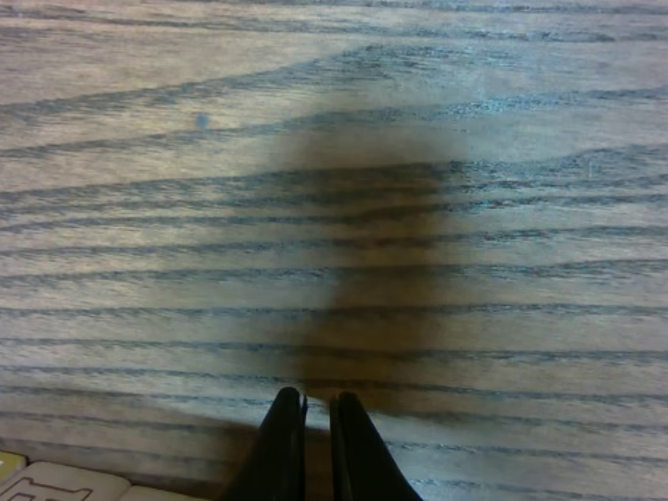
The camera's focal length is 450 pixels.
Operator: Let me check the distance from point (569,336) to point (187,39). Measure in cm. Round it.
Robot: Approximately 11cm.
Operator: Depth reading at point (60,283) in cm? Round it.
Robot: Approximately 11cm.
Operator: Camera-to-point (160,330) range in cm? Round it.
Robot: Approximately 11cm.
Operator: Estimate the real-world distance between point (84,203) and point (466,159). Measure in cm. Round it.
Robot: Approximately 9cm.
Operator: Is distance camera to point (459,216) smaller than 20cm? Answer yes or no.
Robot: Yes.
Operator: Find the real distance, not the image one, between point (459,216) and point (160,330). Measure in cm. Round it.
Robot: Approximately 8cm.
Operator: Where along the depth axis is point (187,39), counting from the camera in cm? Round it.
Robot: Approximately 10cm.
